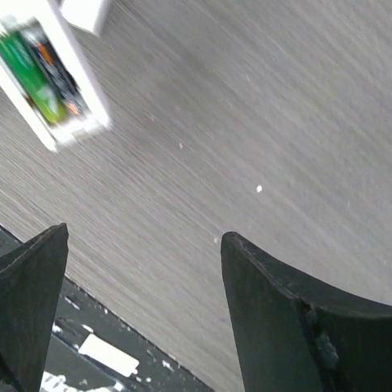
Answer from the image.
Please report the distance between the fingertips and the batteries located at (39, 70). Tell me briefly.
Distance from the claw tips to the batteries located at (39, 70) is estimated at 8.2 centimetres.

